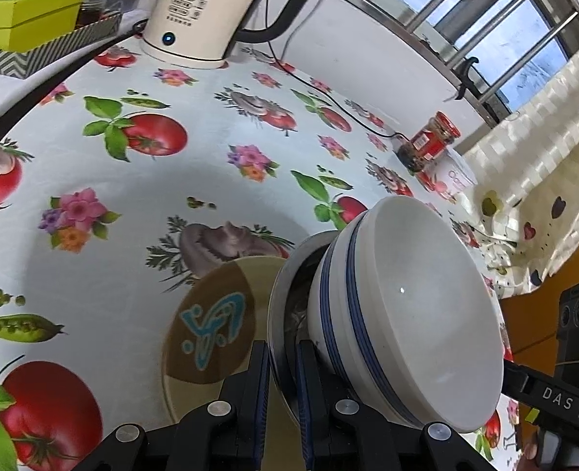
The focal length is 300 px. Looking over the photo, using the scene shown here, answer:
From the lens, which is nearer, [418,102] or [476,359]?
[476,359]

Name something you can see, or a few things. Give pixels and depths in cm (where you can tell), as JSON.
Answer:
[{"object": "blue motif", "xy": [210, 322], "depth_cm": 15.7}, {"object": "barred window", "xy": [501, 21]}, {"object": "oilcloth", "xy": [127, 220], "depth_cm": 19.6}, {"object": "steel plate", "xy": [280, 303], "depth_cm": 12.6}, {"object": "cream electric kettle", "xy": [205, 6]}, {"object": "red-lidded jar", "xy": [428, 142], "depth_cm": 52.8}]

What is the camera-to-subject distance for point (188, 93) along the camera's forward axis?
326 mm

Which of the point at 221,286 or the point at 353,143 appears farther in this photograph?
the point at 353,143

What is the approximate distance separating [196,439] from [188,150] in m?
0.258

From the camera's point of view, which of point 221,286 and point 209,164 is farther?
point 209,164

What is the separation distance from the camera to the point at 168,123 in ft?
0.906

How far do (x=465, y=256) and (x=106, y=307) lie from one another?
218 mm

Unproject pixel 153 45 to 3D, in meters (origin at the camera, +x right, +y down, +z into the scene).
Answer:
(-0.188, -0.280, 0.334)

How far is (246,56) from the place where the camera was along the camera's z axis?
19.82 inches

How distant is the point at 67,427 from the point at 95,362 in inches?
1.71

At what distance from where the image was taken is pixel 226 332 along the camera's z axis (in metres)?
0.162

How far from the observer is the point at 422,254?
0.147 meters

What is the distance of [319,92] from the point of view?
56.3 centimetres

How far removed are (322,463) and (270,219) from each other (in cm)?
22.7

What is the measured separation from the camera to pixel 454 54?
56.4 cm

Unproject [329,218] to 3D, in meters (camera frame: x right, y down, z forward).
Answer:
(0.042, -0.018, 0.320)

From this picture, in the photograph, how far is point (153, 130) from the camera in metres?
0.260
